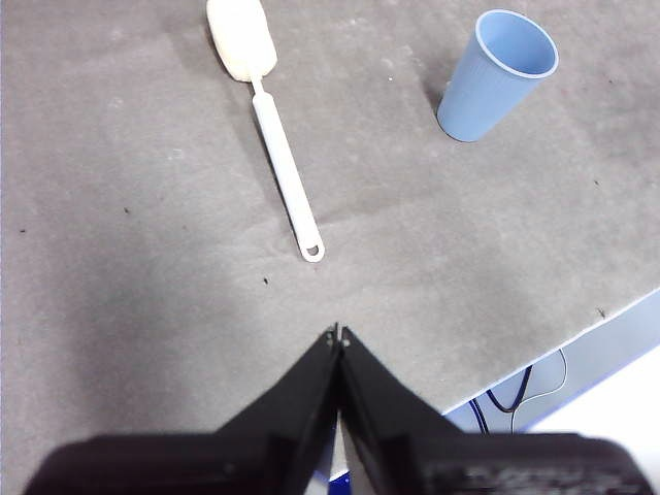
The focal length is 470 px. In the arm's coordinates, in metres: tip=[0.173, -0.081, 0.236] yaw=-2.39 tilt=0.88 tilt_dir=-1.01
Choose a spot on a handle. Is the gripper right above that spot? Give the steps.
Handle: pixel (312, 250)
Going straight down, the gripper lands at: (264, 449)
Offset right in the picture ≈ 0.030 m
Offset up in the picture ≈ 0.157 m
Picture right, in the arm's axes = (cos(yaw), sin(yaw)) = (cos(-2.39), sin(-2.39)) = (-0.731, -0.683)
Picture up, in the arm's axes = (-sin(yaw), cos(yaw)) = (0.683, -0.731)
Move = offset right × picture right + offset up × picture up = 0.030 × (-0.731, -0.683) + 0.157 × (0.683, -0.731) = (0.085, -0.135) m
Goal = tip + move = (0.173, -0.081) + (0.085, -0.135) = (0.258, -0.216) m
Distance to move = √(0.085² + (-0.135)²) = 0.160 m
Lined up (within 0.02 m)? 0.160 ≥ 0.02, so no
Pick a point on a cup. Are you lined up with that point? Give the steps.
Cup: pixel (509, 56)
Going straight down, the gripper lands at: (264, 449)
Offset right in the picture ≈ 0.210 m
Offset up in the picture ≈ 0.355 m
Picture right, in the arm's axes = (cos(yaw), sin(yaw)) = (cos(-2.39), sin(-2.39)) = (-0.731, -0.683)
Picture up, in the arm's axes = (-sin(yaw), cos(yaw)) = (0.683, -0.731)
Move = offset right × picture right + offset up × picture up = 0.210 × (-0.731, -0.683) + 0.355 × (0.683, -0.731) = (0.089, -0.403) m
Goal = tip + move = (0.173, -0.081) + (0.089, -0.403) = (0.262, -0.484) m
Distance to move = √(0.089² + (-0.403)²) = 0.413 m
Lined up (within 0.02 m)? 0.413 ≥ 0.02, so no
